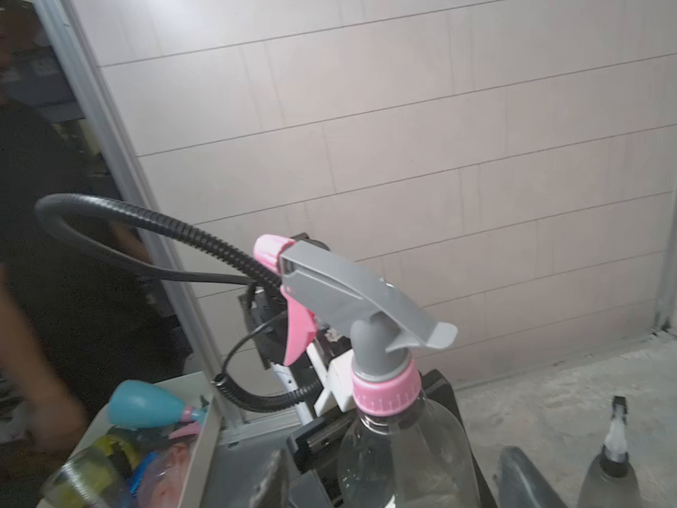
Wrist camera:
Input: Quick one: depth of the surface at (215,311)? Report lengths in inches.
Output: Approximately 30 inches.
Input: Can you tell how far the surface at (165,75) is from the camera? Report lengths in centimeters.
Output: Approximately 60 centimeters.
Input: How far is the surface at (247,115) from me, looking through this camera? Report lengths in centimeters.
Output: Approximately 62 centimeters.
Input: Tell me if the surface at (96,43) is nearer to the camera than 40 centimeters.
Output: No.
